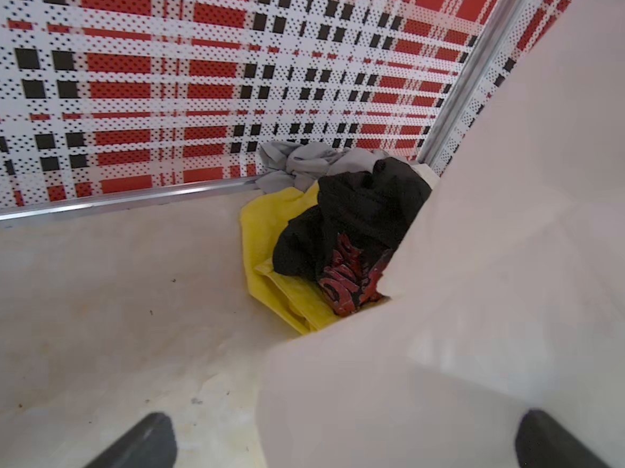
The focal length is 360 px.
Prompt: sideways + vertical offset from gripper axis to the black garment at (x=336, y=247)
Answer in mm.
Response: 4 mm left; 133 mm down

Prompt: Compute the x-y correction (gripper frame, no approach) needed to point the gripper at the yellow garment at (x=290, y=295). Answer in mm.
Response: 62 mm left; 184 mm down

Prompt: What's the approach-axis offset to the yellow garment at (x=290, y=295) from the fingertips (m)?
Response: 0.307 m

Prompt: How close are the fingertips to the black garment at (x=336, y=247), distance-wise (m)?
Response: 0.358 m

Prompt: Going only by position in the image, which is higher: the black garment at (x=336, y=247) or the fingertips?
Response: the black garment at (x=336, y=247)

